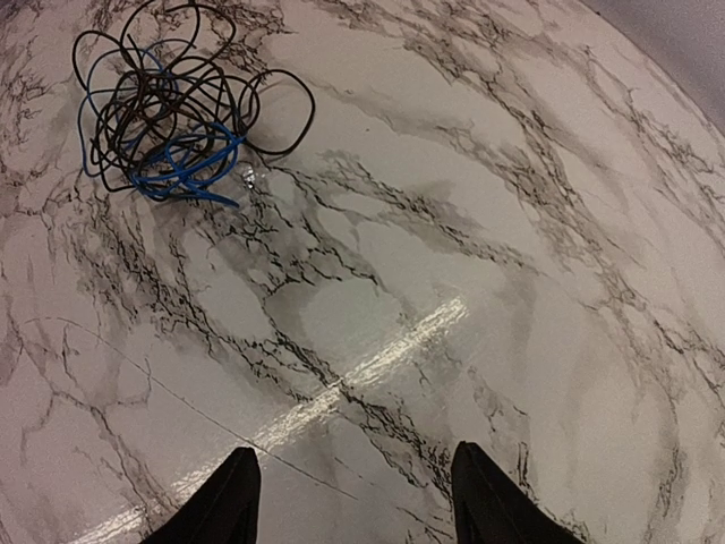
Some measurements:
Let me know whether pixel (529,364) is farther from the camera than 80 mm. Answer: yes
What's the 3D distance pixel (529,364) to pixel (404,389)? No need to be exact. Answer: The distance is about 62 mm.
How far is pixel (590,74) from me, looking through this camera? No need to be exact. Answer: The camera is 239 mm from pixel (590,74).
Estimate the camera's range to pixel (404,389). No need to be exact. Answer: Approximately 168 mm.
